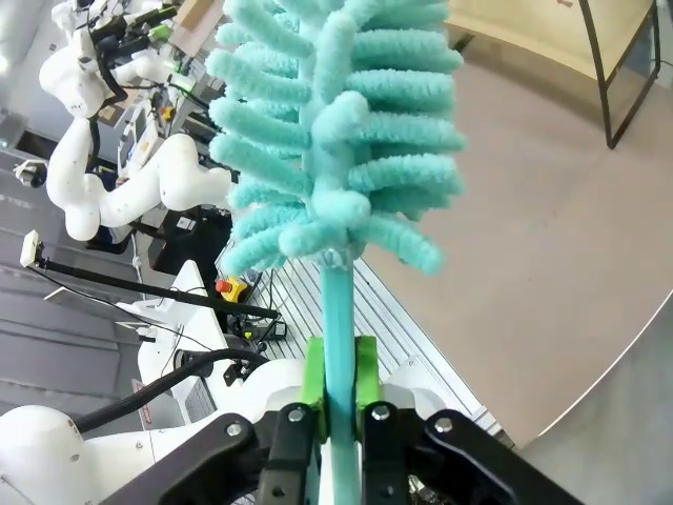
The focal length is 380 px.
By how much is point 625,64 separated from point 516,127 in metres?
0.247

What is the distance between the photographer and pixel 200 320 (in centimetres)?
117.9

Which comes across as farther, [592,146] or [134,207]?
[134,207]

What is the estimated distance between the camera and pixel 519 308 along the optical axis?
1.730ft

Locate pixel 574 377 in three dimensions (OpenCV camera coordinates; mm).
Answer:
(335, 165, 445)

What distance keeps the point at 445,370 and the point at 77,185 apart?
40.99 inches

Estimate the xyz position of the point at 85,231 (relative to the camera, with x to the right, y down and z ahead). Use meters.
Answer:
(-0.721, -0.079, 0.930)

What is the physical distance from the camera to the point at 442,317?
61.2cm

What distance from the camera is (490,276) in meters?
0.572

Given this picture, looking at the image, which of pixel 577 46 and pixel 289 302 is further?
pixel 289 302

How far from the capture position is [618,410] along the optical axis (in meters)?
0.970

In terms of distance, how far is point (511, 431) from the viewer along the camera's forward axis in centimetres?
48.4

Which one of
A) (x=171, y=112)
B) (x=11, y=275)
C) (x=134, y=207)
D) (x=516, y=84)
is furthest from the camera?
(x=11, y=275)

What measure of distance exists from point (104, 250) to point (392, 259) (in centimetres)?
301.0

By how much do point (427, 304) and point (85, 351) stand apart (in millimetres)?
3929

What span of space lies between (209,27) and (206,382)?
1.996 m

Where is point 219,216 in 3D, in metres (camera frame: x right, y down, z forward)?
(-0.857, -0.318, 2.687)

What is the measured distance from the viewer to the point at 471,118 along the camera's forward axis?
65.3cm

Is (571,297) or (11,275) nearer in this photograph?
(571,297)

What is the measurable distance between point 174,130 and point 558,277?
233.9 cm

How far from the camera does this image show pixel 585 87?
50.5 cm

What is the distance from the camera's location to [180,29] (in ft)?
7.328

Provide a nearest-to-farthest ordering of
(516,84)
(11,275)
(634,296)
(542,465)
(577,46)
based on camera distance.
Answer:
(577,46) < (634,296) < (516,84) < (542,465) < (11,275)
